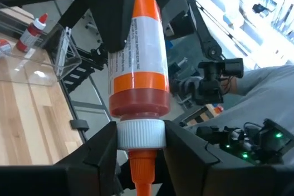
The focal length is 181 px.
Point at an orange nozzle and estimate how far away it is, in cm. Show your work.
Position in the image: (141, 169)
Edges: (131, 172), (154, 172)
Span in the image = 154 - 131 = 23 px
Actual span ≈ 1.2 cm
Distance = focal length · actual span / span in the image = 181 · 1.2 / 23 = 9.4 cm
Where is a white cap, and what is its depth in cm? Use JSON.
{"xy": [139, 133], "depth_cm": 9.0}
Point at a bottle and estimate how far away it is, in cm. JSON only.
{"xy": [137, 56], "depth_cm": 10.0}
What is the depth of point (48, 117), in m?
0.422
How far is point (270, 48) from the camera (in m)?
3.595
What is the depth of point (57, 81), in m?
0.495
